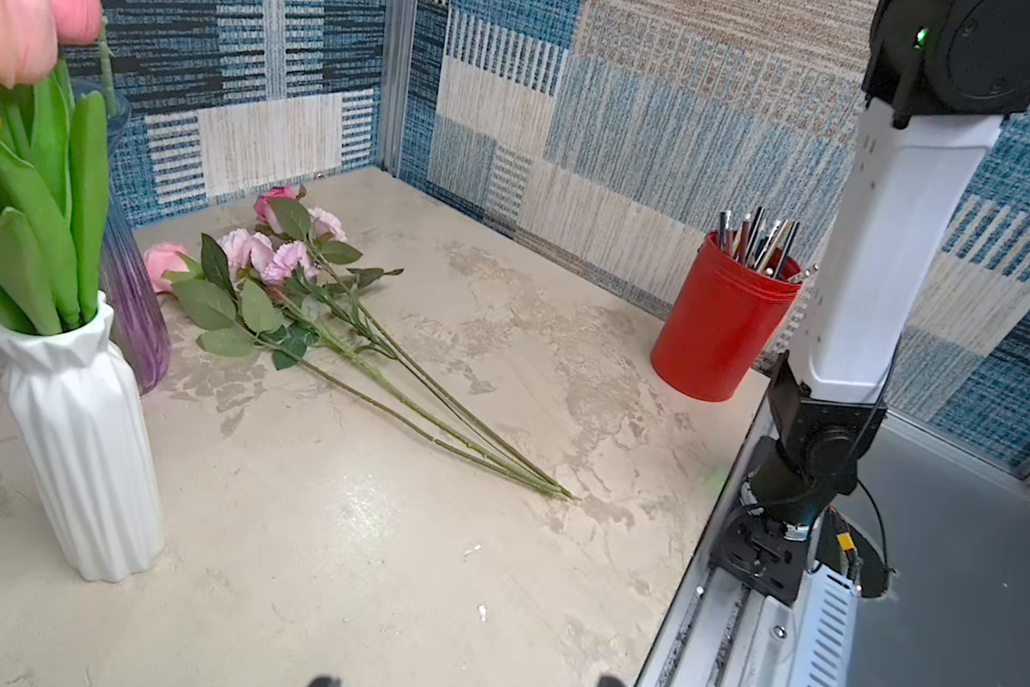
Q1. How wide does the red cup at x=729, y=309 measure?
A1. 10.4 centimeters

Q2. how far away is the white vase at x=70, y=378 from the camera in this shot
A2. 28.0 centimeters

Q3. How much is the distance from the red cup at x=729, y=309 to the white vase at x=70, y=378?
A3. 57.3 centimeters

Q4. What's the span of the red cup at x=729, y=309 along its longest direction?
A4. 15.0 centimeters

